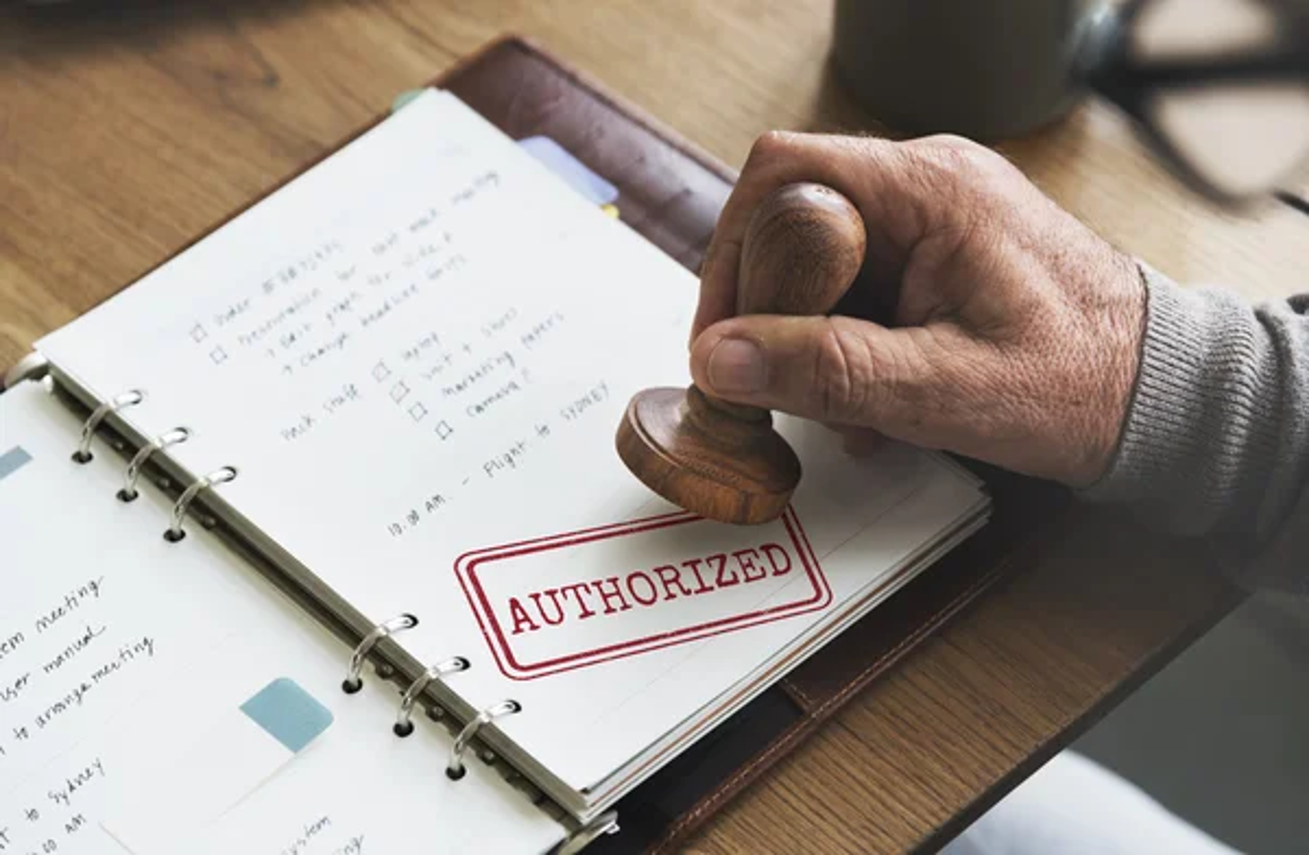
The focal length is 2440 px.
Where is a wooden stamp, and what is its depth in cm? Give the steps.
Pixel: (725, 432)
Endpoints: (681, 507), (825, 188)
Size in the image = sqrt((825 - 681)^2 + (507 - 188)^2) = 350 px
Physical size ≈ 8.6 cm
Distance = focal length * physical size / size in the image = 2440 * 8.6 / 350 = 60.0 cm
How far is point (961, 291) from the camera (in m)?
0.615
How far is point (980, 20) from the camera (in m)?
0.675
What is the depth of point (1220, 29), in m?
0.548
